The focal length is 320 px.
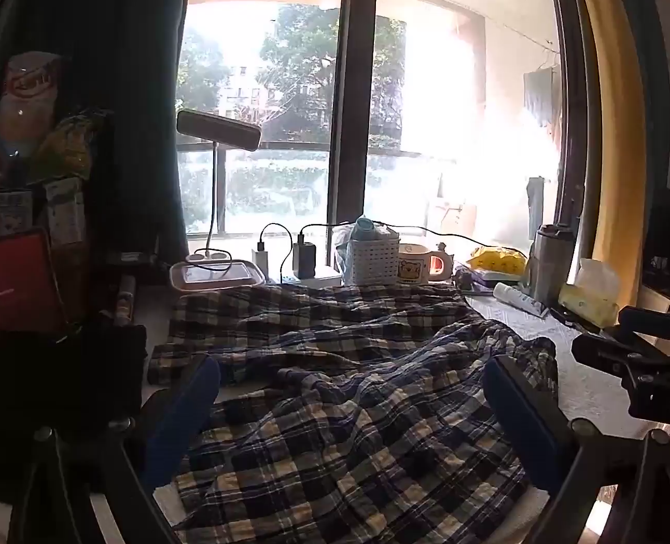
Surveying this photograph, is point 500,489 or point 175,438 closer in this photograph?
point 175,438

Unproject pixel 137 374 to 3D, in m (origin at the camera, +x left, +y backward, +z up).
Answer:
(0.236, -0.312, -0.122)

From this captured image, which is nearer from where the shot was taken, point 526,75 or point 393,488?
point 393,488

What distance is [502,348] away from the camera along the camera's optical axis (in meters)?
0.35

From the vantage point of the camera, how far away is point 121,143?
1.453 ft

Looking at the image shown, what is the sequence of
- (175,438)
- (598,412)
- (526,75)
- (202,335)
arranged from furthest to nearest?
1. (526,75)
2. (202,335)
3. (598,412)
4. (175,438)

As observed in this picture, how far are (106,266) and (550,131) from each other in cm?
203.3

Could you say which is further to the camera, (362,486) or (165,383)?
(165,383)

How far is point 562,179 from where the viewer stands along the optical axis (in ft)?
2.85

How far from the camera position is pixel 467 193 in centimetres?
212.3

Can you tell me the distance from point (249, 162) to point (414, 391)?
66.1cm

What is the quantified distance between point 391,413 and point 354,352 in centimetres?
13.9

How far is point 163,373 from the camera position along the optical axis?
0.33 m

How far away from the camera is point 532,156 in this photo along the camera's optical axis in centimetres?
158.9

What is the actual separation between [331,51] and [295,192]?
383mm

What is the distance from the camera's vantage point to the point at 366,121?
2.154 ft

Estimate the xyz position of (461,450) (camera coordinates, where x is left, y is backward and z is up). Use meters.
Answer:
(-0.110, -0.235, -0.159)

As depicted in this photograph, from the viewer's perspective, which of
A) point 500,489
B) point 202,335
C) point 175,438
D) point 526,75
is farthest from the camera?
point 526,75

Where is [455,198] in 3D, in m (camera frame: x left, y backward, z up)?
(-0.873, -2.161, 0.536)

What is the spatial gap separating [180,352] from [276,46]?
70.6cm

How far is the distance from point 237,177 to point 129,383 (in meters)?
0.58

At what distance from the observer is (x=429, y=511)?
0.608 ft

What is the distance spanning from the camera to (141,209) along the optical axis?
50.6cm
